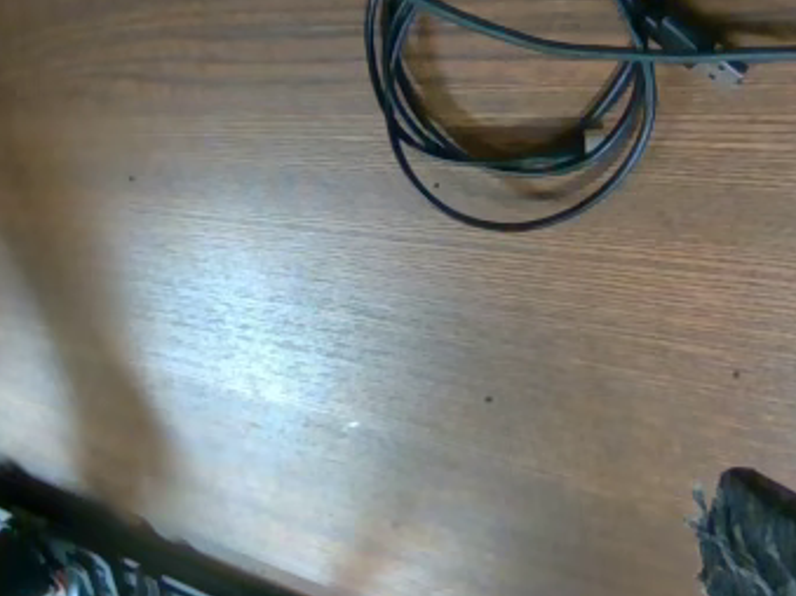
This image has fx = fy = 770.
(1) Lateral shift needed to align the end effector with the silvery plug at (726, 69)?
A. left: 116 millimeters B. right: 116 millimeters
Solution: B
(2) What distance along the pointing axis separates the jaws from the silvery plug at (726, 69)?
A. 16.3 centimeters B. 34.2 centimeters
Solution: A
